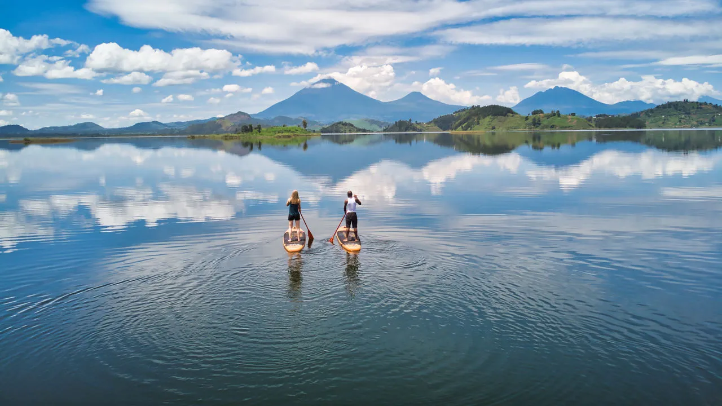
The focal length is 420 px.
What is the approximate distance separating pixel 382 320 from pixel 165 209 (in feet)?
107

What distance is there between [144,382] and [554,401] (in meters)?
11.8

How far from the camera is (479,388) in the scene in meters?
12.1

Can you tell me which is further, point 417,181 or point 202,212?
point 417,181

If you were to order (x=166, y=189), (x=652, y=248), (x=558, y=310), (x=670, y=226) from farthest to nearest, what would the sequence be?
1. (x=166, y=189)
2. (x=670, y=226)
3. (x=652, y=248)
4. (x=558, y=310)

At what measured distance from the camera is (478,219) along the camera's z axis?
35.2 metres

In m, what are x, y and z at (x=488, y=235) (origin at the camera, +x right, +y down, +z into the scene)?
(8.91, 2.27, 29.42)

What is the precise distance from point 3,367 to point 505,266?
2106 centimetres

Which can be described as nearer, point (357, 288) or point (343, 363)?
point (343, 363)

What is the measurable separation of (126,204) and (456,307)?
40436mm

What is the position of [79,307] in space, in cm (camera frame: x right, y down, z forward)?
(-1185, 438, 1766)

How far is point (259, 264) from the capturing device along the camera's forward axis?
23094 millimetres

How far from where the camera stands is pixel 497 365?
13.2 metres

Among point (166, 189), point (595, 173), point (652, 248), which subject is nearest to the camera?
point (652, 248)

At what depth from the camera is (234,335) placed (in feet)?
49.4

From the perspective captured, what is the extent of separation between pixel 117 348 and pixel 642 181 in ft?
212

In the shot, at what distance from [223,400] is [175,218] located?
2864cm

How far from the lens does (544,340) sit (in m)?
14.5

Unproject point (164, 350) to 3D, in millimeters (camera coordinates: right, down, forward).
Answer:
(-6584, 4954, 14102)

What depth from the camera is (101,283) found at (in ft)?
67.1

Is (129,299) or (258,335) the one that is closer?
(258,335)

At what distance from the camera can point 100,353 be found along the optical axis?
45.9ft

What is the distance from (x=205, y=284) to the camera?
19.9 meters
